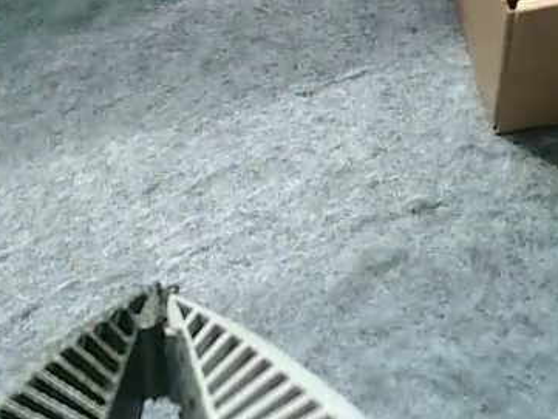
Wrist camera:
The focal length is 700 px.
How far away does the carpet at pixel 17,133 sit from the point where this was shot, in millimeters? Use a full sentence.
From the lens, the carpet at pixel 17,133 is about 269mm away.
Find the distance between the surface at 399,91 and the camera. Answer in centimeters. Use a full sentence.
Relative to the camera, the surface at 399,91 sits at a depth of 25.0cm.
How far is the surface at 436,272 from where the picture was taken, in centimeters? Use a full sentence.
In this image, the depth of the surface at 436,272 is roughly 20.8cm.
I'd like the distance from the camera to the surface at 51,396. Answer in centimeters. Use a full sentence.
The surface at 51,396 sits 10.0cm from the camera.
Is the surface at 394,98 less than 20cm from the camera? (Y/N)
N
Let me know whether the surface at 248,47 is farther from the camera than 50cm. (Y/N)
N
